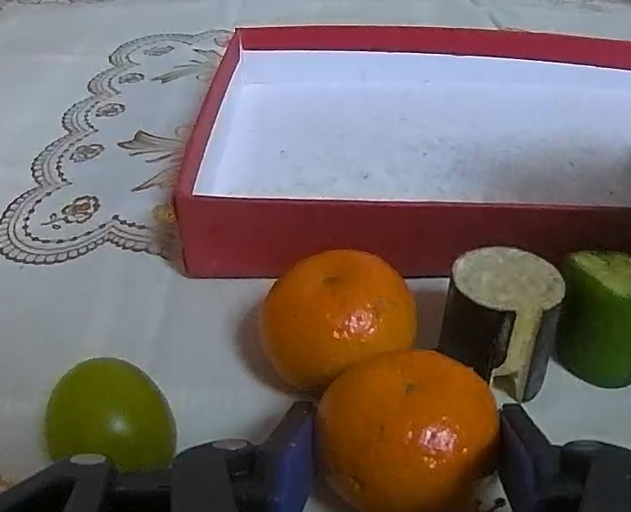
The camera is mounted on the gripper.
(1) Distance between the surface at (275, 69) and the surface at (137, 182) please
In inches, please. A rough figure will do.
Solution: Looks like 5 in.
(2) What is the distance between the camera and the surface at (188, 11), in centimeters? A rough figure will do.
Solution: Roughly 51 cm.
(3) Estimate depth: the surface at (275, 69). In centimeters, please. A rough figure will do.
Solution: The surface at (275, 69) sits about 37 cm away.
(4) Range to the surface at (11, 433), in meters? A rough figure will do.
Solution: The camera is 0.17 m from the surface at (11, 433).
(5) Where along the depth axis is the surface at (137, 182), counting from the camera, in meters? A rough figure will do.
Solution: Roughly 0.29 m.
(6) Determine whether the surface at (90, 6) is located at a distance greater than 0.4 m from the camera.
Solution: yes
